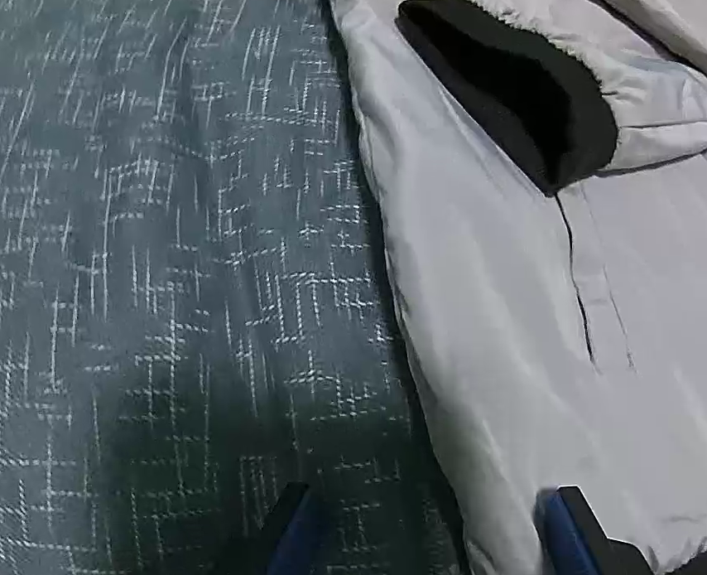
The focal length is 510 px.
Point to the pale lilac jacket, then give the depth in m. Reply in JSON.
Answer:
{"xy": [595, 308], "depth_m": 0.160}

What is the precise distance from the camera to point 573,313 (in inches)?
5.95

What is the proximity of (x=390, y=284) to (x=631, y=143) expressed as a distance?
0.13 m

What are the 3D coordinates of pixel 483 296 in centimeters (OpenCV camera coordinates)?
(3.5, 0.2, 13.5)

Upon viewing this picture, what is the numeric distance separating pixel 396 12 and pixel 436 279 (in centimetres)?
10.9

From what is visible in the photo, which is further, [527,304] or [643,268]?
[643,268]

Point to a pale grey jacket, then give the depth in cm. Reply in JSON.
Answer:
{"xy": [637, 257], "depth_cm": 18.1}

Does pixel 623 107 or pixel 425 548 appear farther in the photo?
pixel 623 107

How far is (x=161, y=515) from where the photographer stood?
0.11 meters

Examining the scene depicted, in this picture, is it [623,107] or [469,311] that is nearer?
[469,311]

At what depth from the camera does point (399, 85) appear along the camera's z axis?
0.519ft

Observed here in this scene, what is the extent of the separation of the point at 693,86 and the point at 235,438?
0.27 meters

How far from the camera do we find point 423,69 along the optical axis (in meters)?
0.17

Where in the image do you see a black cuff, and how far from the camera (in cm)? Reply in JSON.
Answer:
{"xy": [512, 84], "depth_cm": 17.5}

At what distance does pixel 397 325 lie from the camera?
5.76 inches

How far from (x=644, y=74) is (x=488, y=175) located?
0.385ft

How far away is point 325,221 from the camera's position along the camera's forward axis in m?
0.15

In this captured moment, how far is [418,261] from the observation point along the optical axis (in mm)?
136

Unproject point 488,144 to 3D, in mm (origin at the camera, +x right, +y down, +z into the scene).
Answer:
(44, -50, 168)

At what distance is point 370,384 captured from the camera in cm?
13.9
